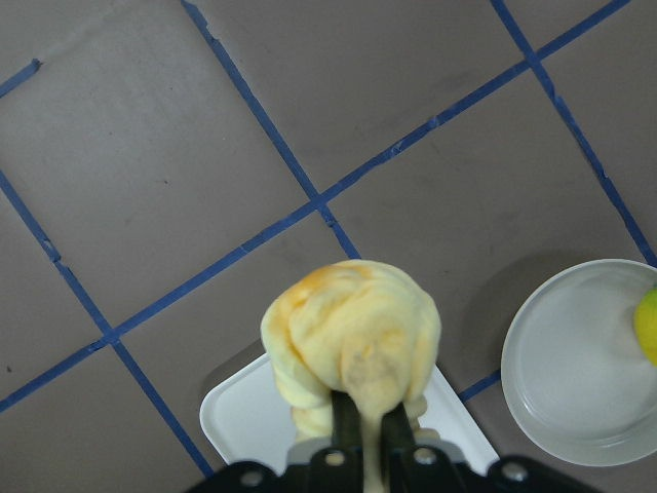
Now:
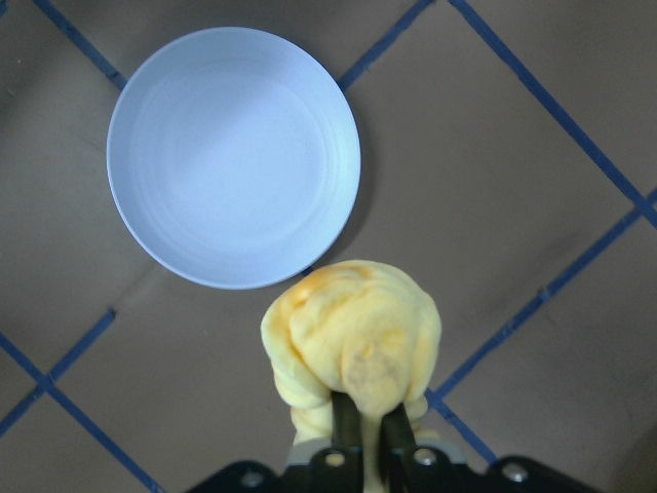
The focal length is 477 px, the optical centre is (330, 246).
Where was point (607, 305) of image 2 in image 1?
[486, 144]
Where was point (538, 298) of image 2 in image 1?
[427, 125]
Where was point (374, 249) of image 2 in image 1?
[290, 51]
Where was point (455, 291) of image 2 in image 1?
[355, 104]
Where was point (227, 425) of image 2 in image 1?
[126, 192]
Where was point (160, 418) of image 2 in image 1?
[64, 174]
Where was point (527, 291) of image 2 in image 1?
[418, 117]
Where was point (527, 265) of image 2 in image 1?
[422, 93]
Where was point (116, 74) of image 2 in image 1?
out of view
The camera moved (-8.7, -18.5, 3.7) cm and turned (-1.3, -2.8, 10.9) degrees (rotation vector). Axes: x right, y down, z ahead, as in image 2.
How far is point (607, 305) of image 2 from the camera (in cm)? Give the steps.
Same point in image 1: (486, 144)
Lens distortion: small
Corrected for the turn = (486, 144) rotated by (1.3, 2.8, -10.9) degrees = (489, 100)
Shift in y = 100 − 305 = -205 px
Pixels from centre = 100 − 246 = -146 px
Depth = (focal length × move down − pixels from centre × move ahead) ÷ shift = (477 × (-18.5) − (-146) × 3.7) ÷ (-205) = (-8824.5 − (-540.2)) ÷ (-205) = -8284.3 ÷ (-205) = 40.4 cm
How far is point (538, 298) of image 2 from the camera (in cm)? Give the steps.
Same point in image 1: (427, 125)
Lens distortion: small
Corrected for the turn = (427, 125) rotated by (1.3, 2.8, -10.9) degrees = (426, 93)
Shift in y = 93 − 298 = -205 px
Pixels from centre = 93 − 246 = -153 px
Depth = (focal length × move down − pixels from centre × move ahead) ÷ shift = (477 × (-18.5) − (-153) × 3.7) ÷ (-205) = (-8824.5 − (-566.1)) ÷ (-205) = -8258.4 ÷ (-205) = 40.3 cm
